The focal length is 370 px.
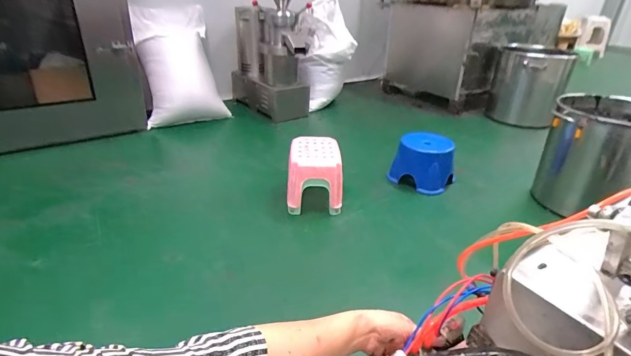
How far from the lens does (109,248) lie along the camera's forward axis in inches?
46.00

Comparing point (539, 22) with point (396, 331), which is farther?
point (539, 22)

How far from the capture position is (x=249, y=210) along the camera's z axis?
1393 mm

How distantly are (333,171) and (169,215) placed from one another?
62.3 centimetres

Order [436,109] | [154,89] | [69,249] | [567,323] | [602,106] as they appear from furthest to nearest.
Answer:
[436,109] → [154,89] → [602,106] → [69,249] → [567,323]

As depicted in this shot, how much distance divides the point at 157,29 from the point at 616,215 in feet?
7.477

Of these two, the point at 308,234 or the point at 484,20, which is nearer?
the point at 308,234

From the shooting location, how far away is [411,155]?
157.8cm

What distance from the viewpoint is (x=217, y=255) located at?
1.213 metres

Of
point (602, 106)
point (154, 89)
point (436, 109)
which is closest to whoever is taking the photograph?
point (602, 106)

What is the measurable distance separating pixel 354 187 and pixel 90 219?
1044 millimetres

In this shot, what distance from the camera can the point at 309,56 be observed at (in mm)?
2327

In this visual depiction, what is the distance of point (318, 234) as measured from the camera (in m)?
1.312

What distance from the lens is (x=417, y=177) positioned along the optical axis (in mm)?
1577

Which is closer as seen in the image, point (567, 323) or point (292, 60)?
point (567, 323)

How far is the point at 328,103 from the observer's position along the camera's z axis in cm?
248.3

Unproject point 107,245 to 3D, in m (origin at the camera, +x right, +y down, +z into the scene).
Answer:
(-0.665, 0.214, 1.176)

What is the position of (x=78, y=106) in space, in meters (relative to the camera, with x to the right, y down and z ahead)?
(-1.158, -0.350, 1.797)

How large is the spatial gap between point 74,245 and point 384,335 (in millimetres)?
1079

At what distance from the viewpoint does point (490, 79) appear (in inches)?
90.63

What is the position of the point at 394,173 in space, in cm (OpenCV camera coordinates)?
(35.4, -2.0, 164.2)

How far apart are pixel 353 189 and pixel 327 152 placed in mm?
296

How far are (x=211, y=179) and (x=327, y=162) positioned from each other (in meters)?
0.585
